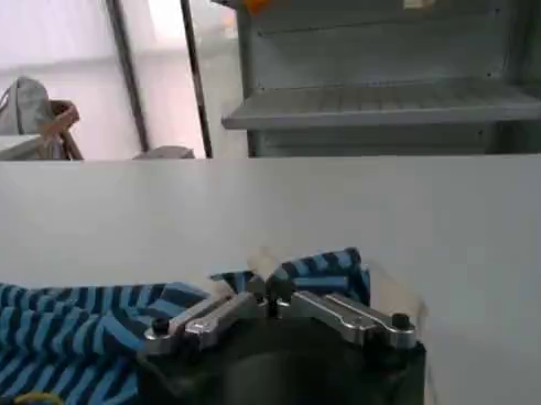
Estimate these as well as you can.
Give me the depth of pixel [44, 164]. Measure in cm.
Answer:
68.2
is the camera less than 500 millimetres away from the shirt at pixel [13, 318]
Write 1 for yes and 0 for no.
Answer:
1
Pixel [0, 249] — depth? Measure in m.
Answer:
0.398
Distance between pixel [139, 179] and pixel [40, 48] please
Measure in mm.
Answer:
1817
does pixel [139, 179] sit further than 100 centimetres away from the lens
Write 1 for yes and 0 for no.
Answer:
0
